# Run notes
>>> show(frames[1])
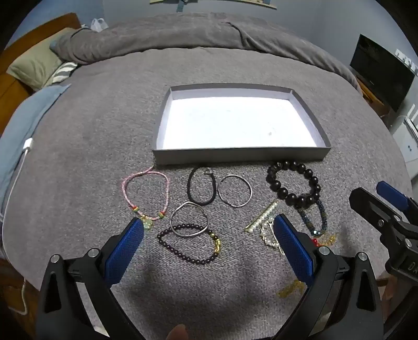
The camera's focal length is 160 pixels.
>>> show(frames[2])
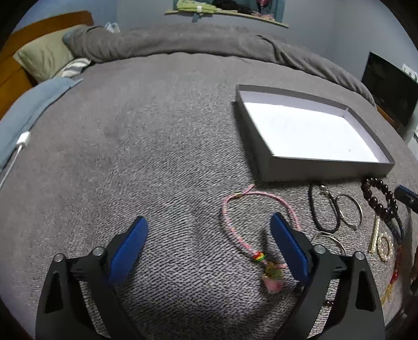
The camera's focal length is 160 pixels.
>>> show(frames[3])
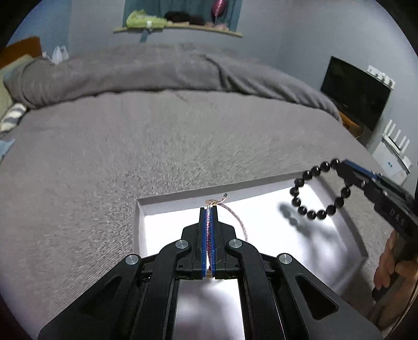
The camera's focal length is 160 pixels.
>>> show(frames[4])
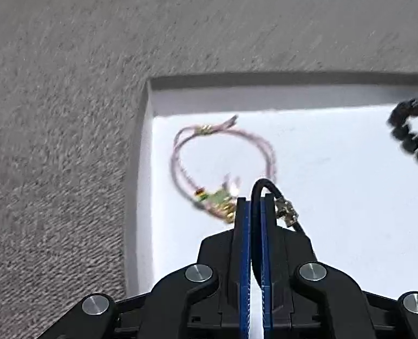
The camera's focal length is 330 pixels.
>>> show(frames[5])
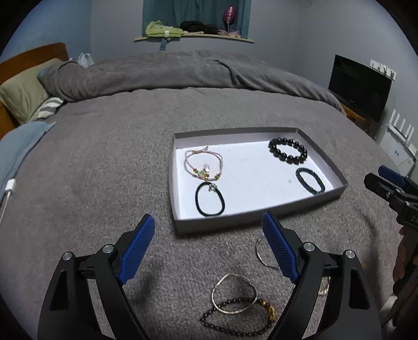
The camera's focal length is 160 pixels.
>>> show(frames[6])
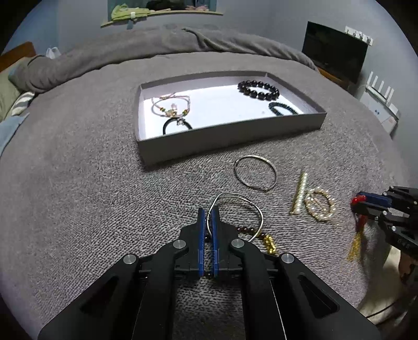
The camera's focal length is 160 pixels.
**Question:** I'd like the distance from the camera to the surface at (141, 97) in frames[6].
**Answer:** 9.9 inches

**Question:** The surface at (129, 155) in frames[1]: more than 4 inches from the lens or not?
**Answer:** yes

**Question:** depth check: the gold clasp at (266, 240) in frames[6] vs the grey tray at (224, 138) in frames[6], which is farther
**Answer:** the grey tray

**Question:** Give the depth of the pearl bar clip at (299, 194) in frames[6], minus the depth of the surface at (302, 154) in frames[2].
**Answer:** -1.9 inches

